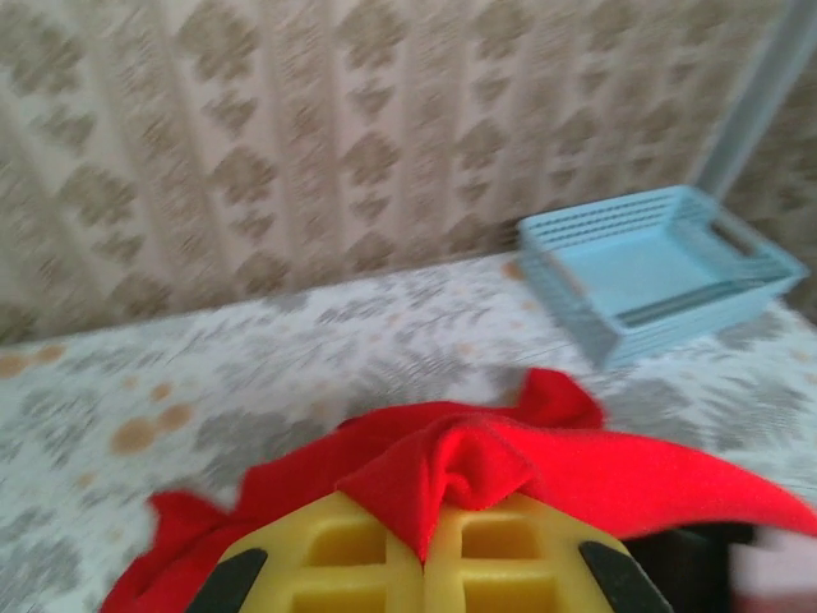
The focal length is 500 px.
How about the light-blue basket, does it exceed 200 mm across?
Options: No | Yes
Yes
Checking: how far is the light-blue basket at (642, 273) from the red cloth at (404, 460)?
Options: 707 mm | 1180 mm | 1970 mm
707 mm
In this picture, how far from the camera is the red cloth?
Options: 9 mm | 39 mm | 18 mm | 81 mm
81 mm
